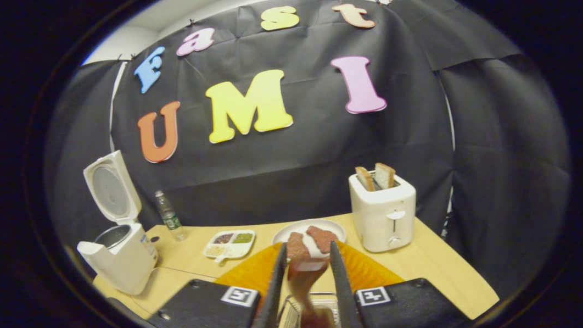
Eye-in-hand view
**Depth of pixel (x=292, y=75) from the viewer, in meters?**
I'd say 0.634 m.

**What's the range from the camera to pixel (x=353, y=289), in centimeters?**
Roughly 6.5 cm from the viewpoint.

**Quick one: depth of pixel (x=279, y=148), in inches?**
I'd say 26.0 in.

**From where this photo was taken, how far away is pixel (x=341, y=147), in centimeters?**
62.9 cm from the camera.

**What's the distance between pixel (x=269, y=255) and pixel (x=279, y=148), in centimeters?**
Estimated: 56.5 cm.

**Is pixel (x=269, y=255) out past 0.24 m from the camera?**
No

